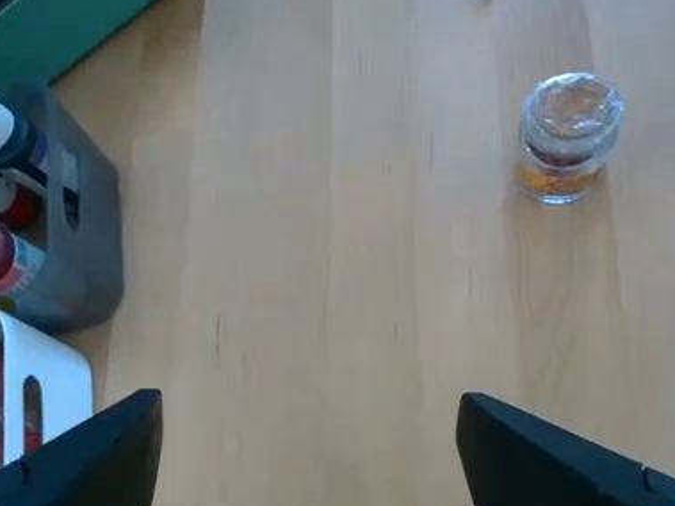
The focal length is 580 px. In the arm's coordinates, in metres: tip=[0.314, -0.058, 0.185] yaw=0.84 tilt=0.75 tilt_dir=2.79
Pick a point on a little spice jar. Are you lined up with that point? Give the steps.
Little spice jar: pixel (565, 136)
Spot straight below the gripper: (405, 476)
Offset right in the image ~ 0.085 m
Offset up in the image ~ 0.135 m
Image right, in the arm's axes = (cos(yaw), sin(yaw)) = (cos(0.84), sin(0.84)) = (0.667, 0.745)
Image up, in the arm's axes = (-sin(yaw), cos(yaw)) = (-0.745, 0.667)
Move = offset right * image right + offset up * image up = 0.085 * (0.667, 0.745) + 0.135 * (-0.745, 0.667) = (-0.044, 0.153) m
Target = tip + move = (0.314, -0.058) + (-0.044, 0.153) = (0.270, 0.095) m
Length of the move = sqrt((-0.044)**2 + 0.153**2) = 0.159 m
Lined up (within 0.02 m)? 0.159 >= 0.02, so no
